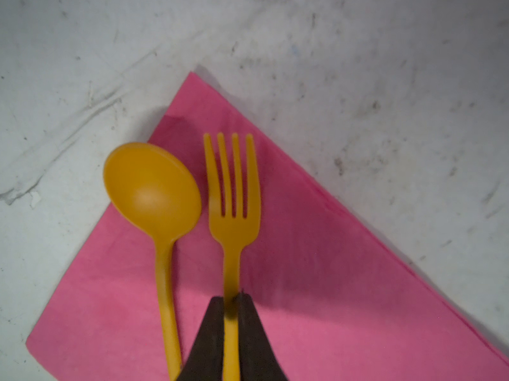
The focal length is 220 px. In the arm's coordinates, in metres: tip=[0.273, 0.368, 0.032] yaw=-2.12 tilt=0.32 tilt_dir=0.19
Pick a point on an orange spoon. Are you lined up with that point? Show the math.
Orange spoon: at (154, 190)
Going straight down, the gripper lands at: (230, 288)
Error right in the image ≈ -0.028 m
Error up in the image ≈ 0.049 m
Image right, in the arm's axes = (cos(yaw), sin(yaw)) = (cos(-2.12), sin(-2.12)) = (-0.522, -0.853)
Image up, in the arm's axes = (-sin(yaw), cos(yaw)) = (0.853, -0.522)
Move = error right × image right + error up × image up = -0.028 × (-0.522, -0.853) + 0.049 × (0.853, -0.522) = (0.056, -0.002) m
Goal = tip + move = (0.273, 0.368) + (0.056, -0.002) = (0.329, 0.366) m
Length of the move = √(0.056² + (-0.002)²) = 0.056 m
Lined up (within 0.02 m)? 0.056 ≥ 0.02, so no
